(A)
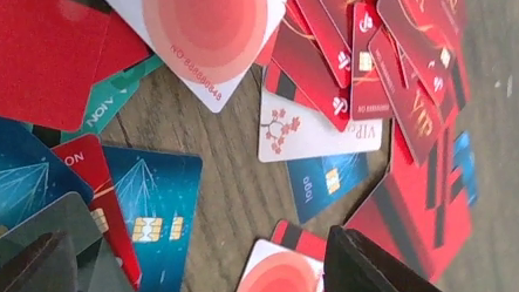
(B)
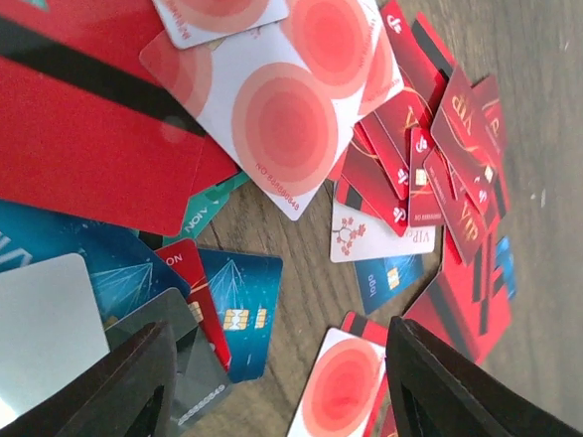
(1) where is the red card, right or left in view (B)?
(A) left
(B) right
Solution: A
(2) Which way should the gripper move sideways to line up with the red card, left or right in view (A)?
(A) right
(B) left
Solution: B
